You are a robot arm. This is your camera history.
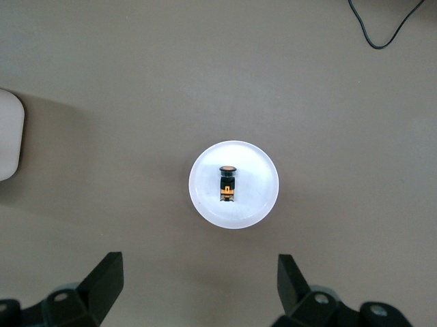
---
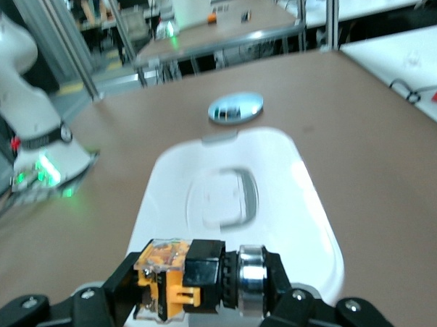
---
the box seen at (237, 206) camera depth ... 0.58 m
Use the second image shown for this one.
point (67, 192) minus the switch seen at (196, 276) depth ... 0.64 m
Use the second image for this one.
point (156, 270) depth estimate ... 0.13 m
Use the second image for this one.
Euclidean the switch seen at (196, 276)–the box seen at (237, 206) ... 0.46 m
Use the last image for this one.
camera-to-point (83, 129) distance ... 1.13 m
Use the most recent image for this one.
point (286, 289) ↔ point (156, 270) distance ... 0.06 m
